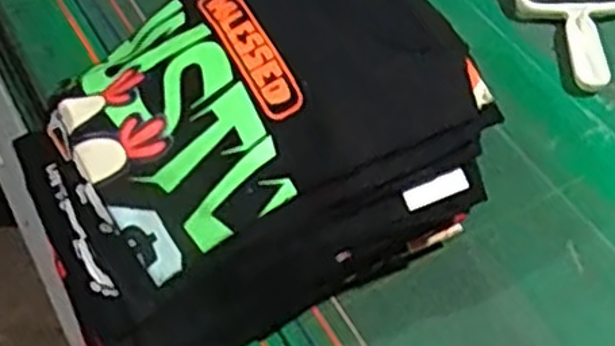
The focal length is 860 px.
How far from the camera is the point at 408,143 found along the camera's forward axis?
580 mm

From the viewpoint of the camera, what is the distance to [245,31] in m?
0.598

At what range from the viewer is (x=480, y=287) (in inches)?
26.70

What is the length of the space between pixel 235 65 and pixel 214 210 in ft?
0.331

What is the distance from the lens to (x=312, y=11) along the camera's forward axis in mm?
643

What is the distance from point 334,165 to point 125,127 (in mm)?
140

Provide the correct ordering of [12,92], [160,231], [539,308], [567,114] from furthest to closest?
[12,92] → [567,114] → [539,308] → [160,231]

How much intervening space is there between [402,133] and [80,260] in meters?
0.236

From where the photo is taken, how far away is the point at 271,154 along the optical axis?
1.855 feet

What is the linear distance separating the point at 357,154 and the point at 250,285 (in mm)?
115

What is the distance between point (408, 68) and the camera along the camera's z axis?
0.602 m

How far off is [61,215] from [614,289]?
0.421m

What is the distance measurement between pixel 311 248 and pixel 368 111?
0.331 feet

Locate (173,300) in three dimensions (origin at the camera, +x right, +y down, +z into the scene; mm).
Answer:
(-87, 83, 587)

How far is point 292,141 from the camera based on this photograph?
57.5cm

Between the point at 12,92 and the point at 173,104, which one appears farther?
the point at 12,92

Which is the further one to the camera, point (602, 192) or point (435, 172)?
point (602, 192)

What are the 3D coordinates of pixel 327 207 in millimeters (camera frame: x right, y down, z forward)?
(14, 23, 582)

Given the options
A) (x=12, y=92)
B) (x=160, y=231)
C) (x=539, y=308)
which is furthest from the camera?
(x=12, y=92)

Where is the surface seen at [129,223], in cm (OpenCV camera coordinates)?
(-11.5, 3.2, 57.7)

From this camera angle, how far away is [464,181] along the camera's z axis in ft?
2.005

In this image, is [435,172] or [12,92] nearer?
[435,172]

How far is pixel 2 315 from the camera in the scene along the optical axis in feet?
5.559
